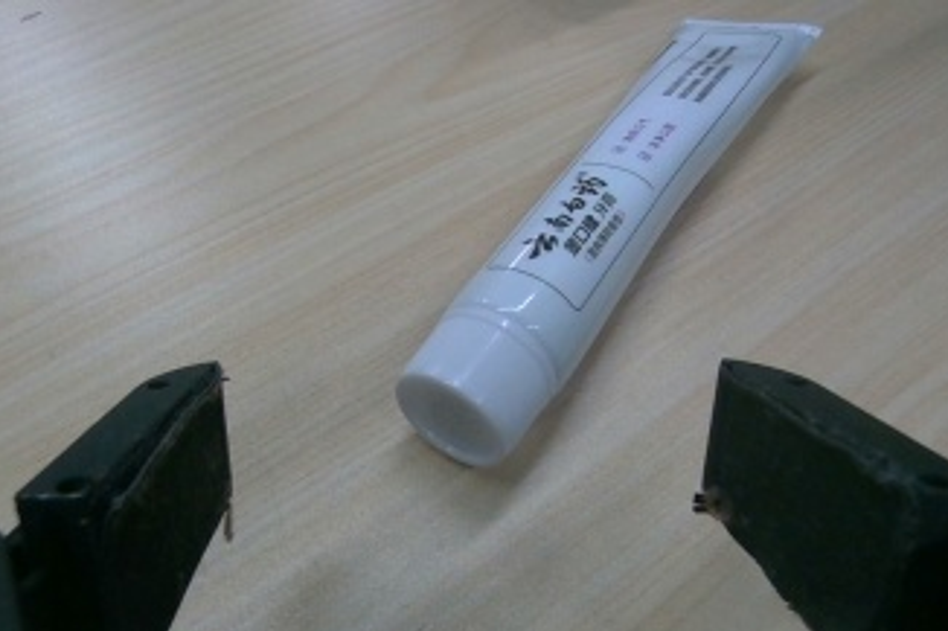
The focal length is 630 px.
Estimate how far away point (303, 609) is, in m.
0.12
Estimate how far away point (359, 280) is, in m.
0.17
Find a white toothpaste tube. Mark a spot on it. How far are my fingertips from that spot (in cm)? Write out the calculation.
Where the fingertips would meet: pixel (472, 391), depth ~ 11.4 cm
White toothpaste tube: pixel (498, 356), depth ~ 12.2 cm
Forward = object depth - fingertip depth = 12.2 - 11.4 = 0.8 cm
Right of the fingertips ~ 0.6 cm
Down from the fingertips ~ -0.6 cm
Total distance = sqrt(forward**2 + right**2 + down**2) = sqrt(0.8**2 + 0.6**2 + (-0.6)**2) = 1.2 cm
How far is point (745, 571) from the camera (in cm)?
12.4
